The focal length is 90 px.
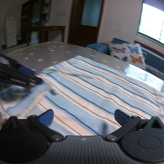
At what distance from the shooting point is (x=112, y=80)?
1.039 feet

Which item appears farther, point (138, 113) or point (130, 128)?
point (138, 113)

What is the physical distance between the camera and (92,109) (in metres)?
0.203

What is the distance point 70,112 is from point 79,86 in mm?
100

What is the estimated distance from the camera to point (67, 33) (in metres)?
2.310

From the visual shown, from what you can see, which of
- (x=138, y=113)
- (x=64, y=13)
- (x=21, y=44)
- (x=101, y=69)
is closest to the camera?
(x=138, y=113)

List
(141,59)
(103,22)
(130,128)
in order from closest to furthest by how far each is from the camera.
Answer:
(130,128), (141,59), (103,22)

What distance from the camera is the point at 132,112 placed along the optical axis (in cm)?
20.3

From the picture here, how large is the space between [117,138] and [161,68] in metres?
1.973

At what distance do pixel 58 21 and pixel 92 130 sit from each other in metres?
2.886

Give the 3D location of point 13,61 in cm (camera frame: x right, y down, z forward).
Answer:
(-18.5, -5.8, 19.9)

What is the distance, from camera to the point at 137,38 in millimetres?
1871

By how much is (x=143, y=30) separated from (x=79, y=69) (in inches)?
101.44

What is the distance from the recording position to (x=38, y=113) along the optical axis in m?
0.168

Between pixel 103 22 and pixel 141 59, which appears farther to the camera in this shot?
pixel 103 22

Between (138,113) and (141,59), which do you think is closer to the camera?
(138,113)

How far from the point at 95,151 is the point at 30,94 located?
0.696ft

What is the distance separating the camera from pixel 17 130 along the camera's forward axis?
52 millimetres

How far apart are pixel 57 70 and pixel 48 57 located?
0.158 metres

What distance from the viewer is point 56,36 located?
253.3cm

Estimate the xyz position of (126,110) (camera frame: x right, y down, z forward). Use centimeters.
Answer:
(11.1, 7.1, 20.6)

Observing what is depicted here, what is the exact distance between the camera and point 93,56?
1.671 feet

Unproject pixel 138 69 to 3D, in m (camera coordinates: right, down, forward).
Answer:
(0.335, -0.081, 0.481)
